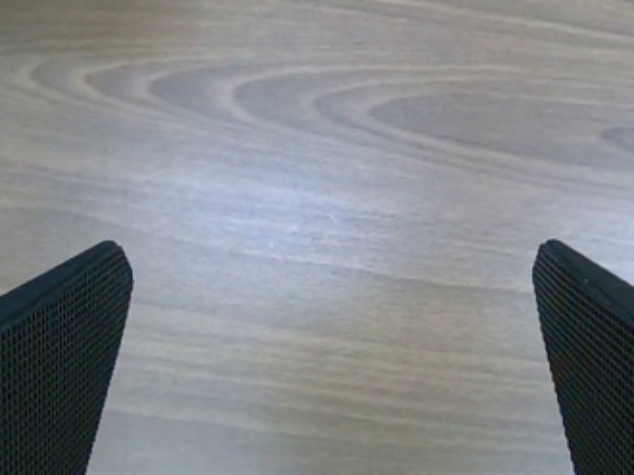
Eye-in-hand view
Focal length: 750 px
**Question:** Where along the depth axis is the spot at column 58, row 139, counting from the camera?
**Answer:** 0.321 m.

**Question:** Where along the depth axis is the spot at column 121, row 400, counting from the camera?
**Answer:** 0.316 m.

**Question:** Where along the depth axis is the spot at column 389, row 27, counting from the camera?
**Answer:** 0.311 m.

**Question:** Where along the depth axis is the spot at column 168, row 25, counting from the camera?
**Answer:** 0.319 m.

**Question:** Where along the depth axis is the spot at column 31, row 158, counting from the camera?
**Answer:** 0.322 m.

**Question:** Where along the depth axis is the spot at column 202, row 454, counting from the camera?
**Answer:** 0.312 m.

